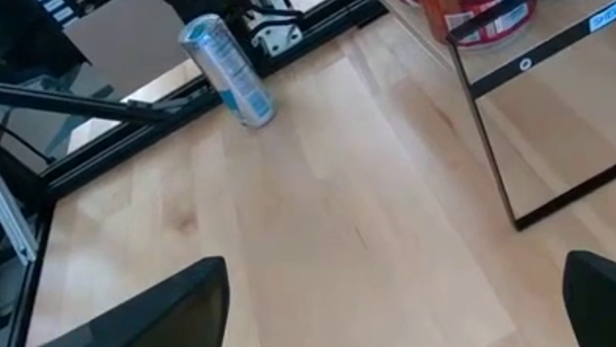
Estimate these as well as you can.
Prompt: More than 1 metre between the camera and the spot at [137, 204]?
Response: No.

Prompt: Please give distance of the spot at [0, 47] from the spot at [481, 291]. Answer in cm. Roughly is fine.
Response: 271 centimetres.

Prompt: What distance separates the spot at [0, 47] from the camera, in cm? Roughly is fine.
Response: 249 centimetres.

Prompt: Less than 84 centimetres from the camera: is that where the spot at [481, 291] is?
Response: Yes.

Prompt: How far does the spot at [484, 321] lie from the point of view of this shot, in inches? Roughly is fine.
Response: 14 inches.

